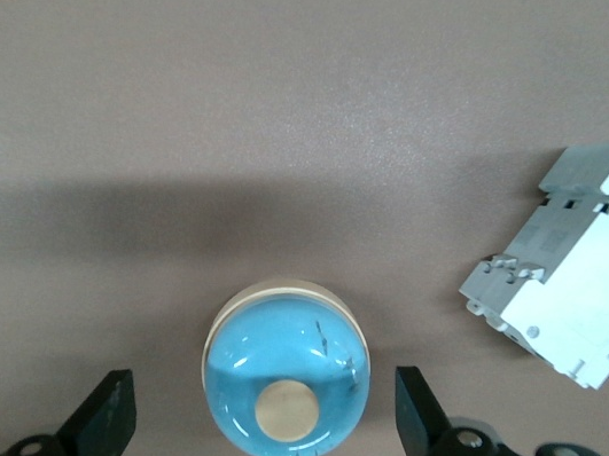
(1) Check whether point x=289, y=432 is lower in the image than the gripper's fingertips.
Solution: Yes.
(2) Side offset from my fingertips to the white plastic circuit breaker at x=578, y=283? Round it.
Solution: Estimate: 10 centimetres to the right.
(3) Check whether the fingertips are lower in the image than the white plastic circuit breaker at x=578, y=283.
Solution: Yes.
